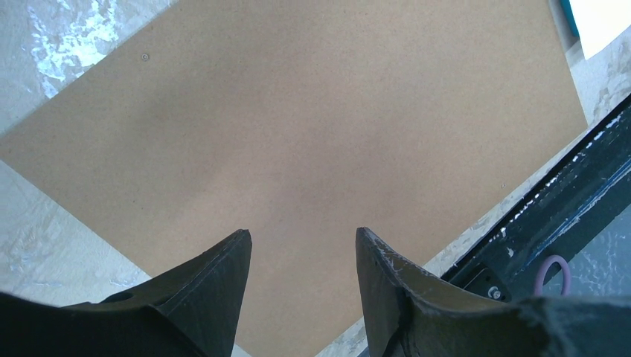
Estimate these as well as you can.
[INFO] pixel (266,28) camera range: 224 millimetres
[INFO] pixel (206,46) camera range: 216 millimetres
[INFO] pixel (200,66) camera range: 219 millimetres
